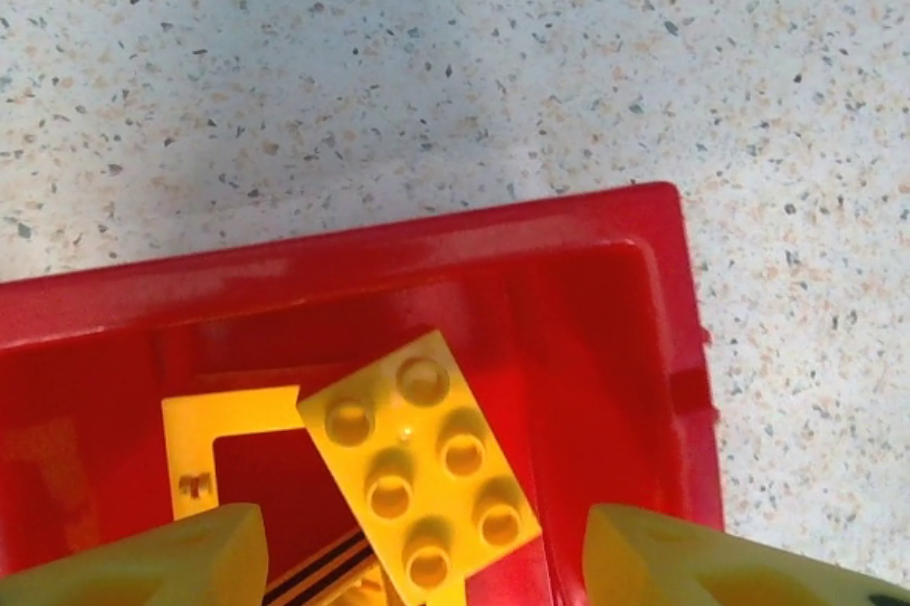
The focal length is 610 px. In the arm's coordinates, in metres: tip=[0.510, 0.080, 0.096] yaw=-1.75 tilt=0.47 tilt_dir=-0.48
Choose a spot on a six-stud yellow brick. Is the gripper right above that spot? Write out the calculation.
Six-stud yellow brick: at (422, 465)
Where the gripper would land: (404, 485)
Error right in the picture ≈ 0.004 m
Error up in the picture ≈ 0.004 m
Picture right, in the arm's axes = (cos(yaw), sin(yaw)) = (cos(-1.75), sin(-1.75)) = (-0.178, -0.984)
Picture up, in the arm's axes = (-sin(yaw), cos(yaw)) = (0.984, -0.178)
Move = error right × picture right + error up × picture up = 0.004 × (-0.178, -0.984) + 0.004 × (0.984, -0.178) = (0.003, -0.005) m
New position = tip + move = (0.510, 0.080) + (0.003, -0.005) = (0.513, 0.075) m
Distance to move = √(0.003² + (-0.005)²) = 0.006 m
Lined up (within 0.02 m)? 0.006 < 0.02, so yes
